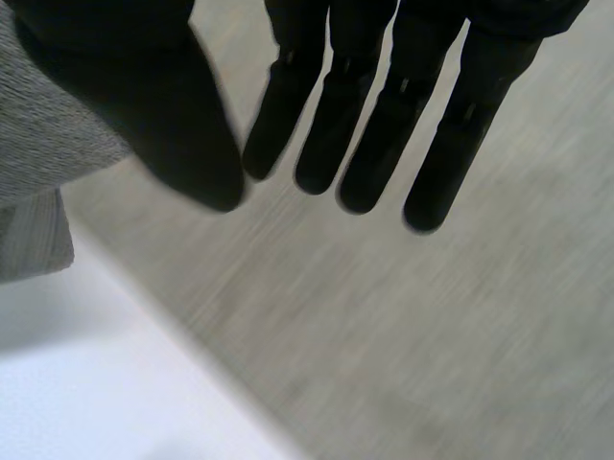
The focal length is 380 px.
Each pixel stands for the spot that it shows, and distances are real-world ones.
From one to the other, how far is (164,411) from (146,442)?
70mm

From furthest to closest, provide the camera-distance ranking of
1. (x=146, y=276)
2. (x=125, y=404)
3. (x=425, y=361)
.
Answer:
1. (x=146, y=276)
2. (x=425, y=361)
3. (x=125, y=404)

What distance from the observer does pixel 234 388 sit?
1.996 feet

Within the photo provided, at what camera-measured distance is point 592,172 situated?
555 mm

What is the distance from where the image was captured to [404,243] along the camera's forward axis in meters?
0.59

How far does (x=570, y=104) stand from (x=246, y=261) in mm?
569

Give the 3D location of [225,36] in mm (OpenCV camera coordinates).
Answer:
(-151, -369, 730)

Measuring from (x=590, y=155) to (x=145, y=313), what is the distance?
761mm

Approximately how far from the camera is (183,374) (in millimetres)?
611

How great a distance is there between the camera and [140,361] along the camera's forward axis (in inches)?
21.74

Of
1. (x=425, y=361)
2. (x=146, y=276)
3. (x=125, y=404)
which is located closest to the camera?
(x=125, y=404)

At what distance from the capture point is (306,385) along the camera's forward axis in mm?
586

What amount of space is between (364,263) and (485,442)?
0.30 meters

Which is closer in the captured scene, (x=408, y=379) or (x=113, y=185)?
(x=408, y=379)

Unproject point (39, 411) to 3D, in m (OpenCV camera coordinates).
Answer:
(-0.254, 0.178, 0.360)

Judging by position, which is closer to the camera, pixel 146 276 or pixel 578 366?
pixel 578 366

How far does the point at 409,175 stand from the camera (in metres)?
0.61

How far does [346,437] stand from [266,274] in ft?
0.91

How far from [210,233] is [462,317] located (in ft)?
1.42

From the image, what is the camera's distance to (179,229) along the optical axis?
67.8 cm

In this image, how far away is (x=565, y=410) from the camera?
0.51 meters

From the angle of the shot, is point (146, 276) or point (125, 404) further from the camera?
point (146, 276)

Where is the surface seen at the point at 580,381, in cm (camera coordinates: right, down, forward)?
(37.9, 21.2, 51.1)
